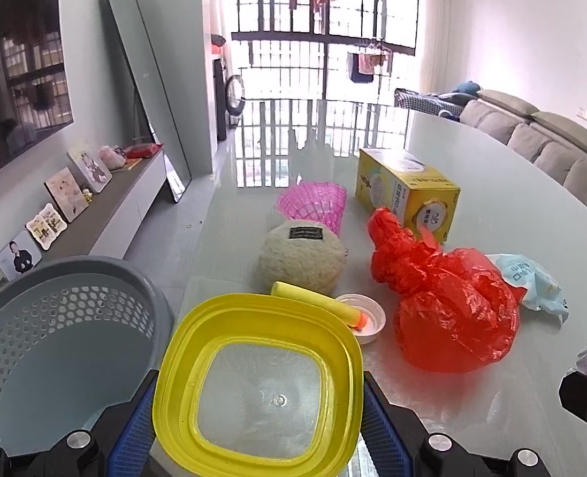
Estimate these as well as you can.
What is the distance between the camera and the grey perforated basket seen at (46, 362)? (in meters) Leave out the unit.
0.311
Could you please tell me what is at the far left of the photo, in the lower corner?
It is a grey basket with rows of small holes in its side.
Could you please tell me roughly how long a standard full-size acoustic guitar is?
About one metre
Distance from the spot at pixel (285, 62) to the small white cup seen at (361, 316)? (in meters) Leave out the unit.
4.054
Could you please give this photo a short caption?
Assorted items on a glossy living-room table
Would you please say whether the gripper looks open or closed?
Open, with its jaws apart
